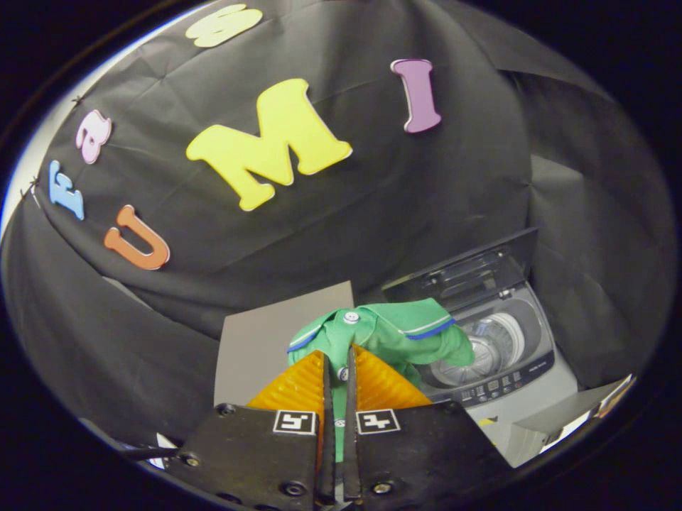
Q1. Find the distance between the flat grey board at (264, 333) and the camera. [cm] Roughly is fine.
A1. 45 centimeters

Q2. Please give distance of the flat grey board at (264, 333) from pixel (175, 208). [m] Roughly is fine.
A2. 0.53 meters

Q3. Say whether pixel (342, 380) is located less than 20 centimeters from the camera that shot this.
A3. yes

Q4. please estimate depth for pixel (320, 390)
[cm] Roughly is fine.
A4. 9 centimeters

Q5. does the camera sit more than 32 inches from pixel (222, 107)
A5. no

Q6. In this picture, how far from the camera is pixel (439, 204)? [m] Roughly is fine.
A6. 0.76 meters

